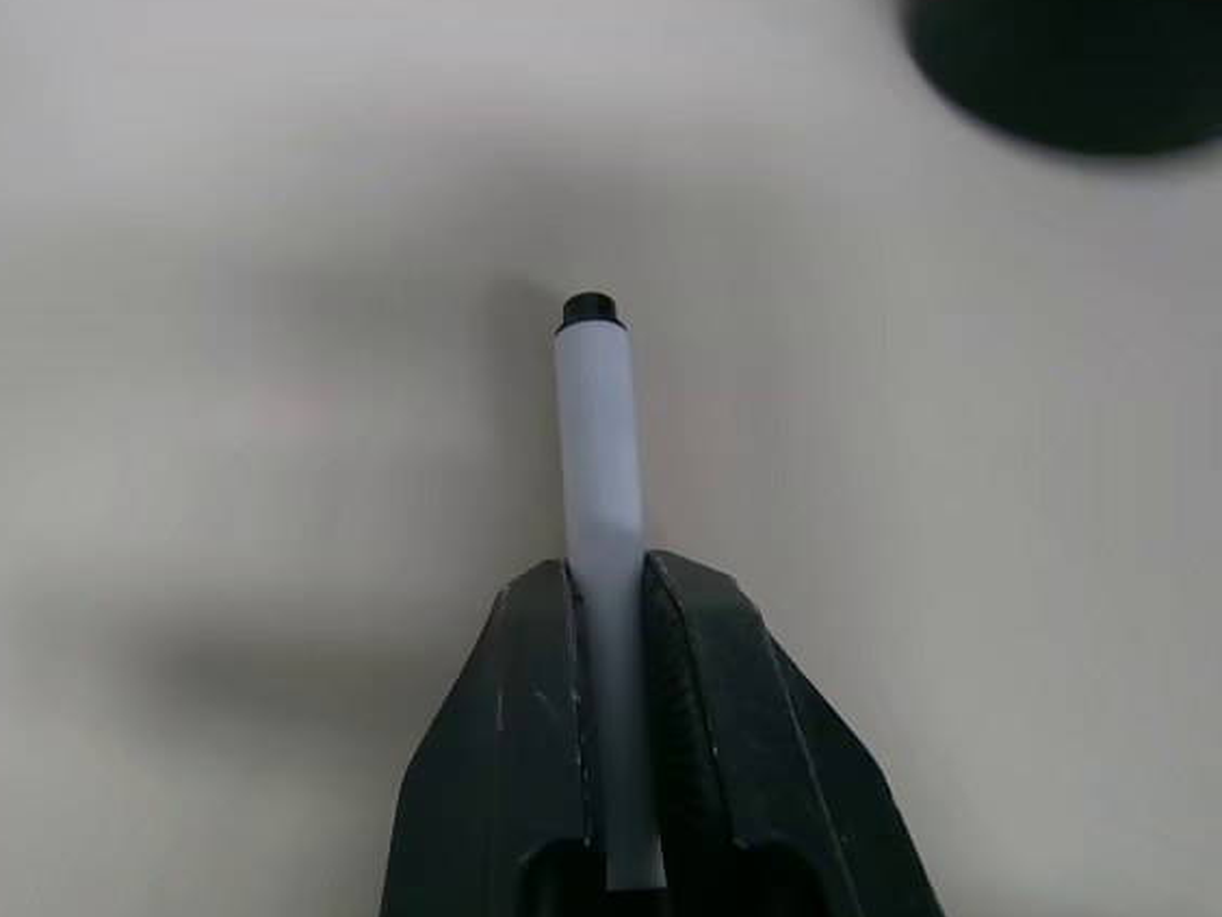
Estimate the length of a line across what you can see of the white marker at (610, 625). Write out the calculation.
Actual size ≈ 6.5 cm
Endpoints: (588, 293), (629, 890)
Size in pixels = sqrt((629 - 588)^2 + (890 - 293)^2) = 598 px
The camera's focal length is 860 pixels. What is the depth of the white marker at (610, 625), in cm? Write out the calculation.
Distance = focal length * actual size / size in pixels = 860 * 6.5 / 598 = 9.3 cm
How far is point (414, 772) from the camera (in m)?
0.07
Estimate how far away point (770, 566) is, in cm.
10.2
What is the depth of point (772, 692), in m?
0.07
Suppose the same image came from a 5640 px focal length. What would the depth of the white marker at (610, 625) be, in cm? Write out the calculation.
Distance = focal length * actual size / size in pixels = 5640 * 6.5 / 598 = 61.3 cm
